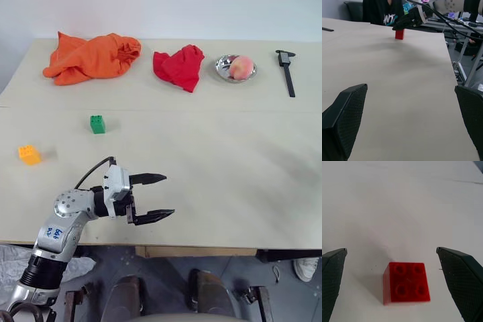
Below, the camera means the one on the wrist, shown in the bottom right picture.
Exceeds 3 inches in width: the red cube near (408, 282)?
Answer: Nope
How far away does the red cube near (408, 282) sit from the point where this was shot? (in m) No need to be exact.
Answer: 0.10
